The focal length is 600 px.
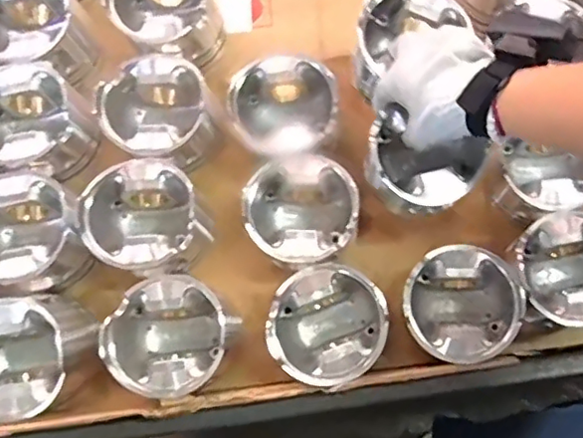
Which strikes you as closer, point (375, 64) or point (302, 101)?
point (375, 64)

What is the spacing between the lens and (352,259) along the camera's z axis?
656 mm

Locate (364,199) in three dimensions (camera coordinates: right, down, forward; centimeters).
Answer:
(8.4, -2.2, 65.7)

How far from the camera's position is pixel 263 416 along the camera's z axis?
597 millimetres

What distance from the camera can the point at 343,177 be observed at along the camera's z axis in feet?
1.955

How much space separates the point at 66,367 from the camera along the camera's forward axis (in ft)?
2.017

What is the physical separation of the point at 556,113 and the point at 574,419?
0.848ft

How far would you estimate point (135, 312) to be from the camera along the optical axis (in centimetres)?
60.5

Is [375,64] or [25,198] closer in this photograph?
[375,64]

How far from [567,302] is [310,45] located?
1.385ft

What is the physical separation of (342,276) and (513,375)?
19.9 centimetres

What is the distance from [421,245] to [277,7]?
34.7cm

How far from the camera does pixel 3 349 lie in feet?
2.076

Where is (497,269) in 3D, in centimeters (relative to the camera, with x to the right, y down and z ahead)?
(20.2, 4.9, 56.0)

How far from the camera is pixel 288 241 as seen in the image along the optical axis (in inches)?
23.32

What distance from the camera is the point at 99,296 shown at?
675mm

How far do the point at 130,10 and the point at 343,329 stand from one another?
1.441 feet

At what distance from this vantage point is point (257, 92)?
65.0 cm

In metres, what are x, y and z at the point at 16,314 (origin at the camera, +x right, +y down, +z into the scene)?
(-0.251, 0.087, 0.593)

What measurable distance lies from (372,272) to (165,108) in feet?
0.958
